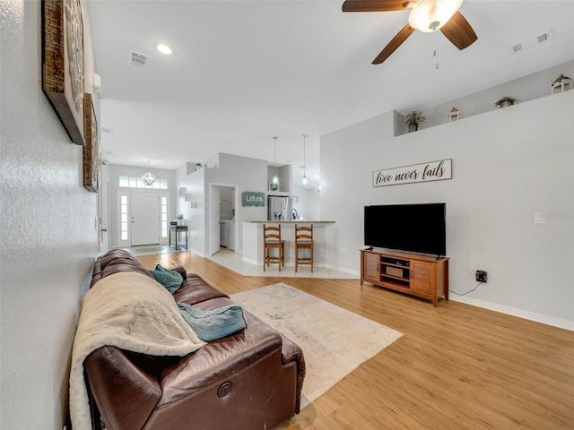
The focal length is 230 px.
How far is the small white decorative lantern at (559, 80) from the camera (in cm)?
251.2
